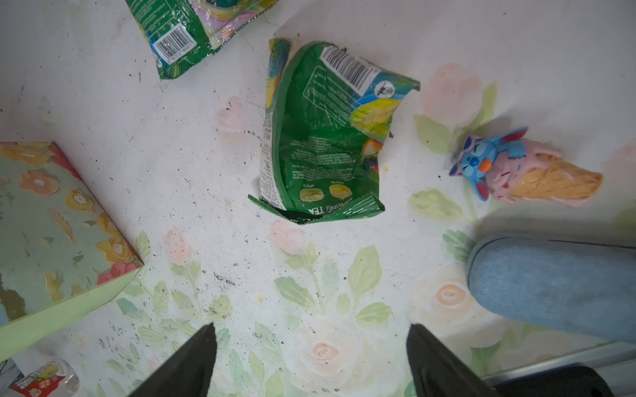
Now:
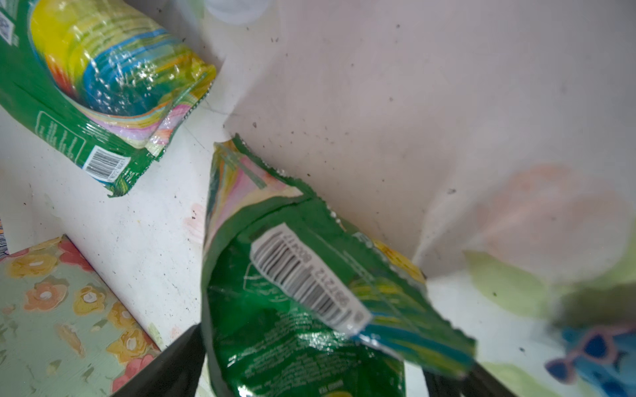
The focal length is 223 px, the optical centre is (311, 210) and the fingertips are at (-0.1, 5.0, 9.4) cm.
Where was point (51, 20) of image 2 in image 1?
out of view
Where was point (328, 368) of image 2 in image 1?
[335, 175]
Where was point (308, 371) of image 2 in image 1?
[324, 173]
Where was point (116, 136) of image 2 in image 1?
[198, 19]
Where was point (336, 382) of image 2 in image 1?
[340, 182]
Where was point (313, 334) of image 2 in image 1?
[326, 155]
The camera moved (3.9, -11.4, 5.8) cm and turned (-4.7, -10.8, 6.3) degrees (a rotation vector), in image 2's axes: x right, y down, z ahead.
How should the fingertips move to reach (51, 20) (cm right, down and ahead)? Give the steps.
Match in image 1: out of view, so can't triangulate
Estimated depth ≈ 9.1 cm
Right of the camera ≈ -10.5 cm
Down from the camera ≈ -7.3 cm
Offset = (right, down, depth) − fingertips = (-10.5, -7.3, 9.1) − (-0.1, 5.0, 9.4) = (-10.4, -12.3, -0.3) cm
Between the fingers? no
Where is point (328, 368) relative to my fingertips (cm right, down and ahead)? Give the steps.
Match in image 1: (335, 175)
Lens distortion: small
Corrected for the turn = (335, 175) rotated by (4.7, 10.8, -6.3) degrees = (374, 149)
Disparity in y = 149 − 368 = -219 px
Pixels from centre = 149 − 210 = -61 px
Depth = (focal length × move down − pixels from centre × move ahead) ÷ disparity = (223 × (-11.4) − (-61) × 5.8) ÷ (-219) = (-2542.2 − (-353.8)) ÷ (-219) = -2188.4 ÷ (-219) = 10.0 cm
Right of the camera ≈ 0.8 cm
Down from the camera ≈ 6.6 cm
Offset = (right, down, depth) − fingertips = (0.8, 6.6, 10.0) − (-0.1, 5.0, 9.4) = (0.9, 1.6, 0.6) cm
Between the fingers? maybe
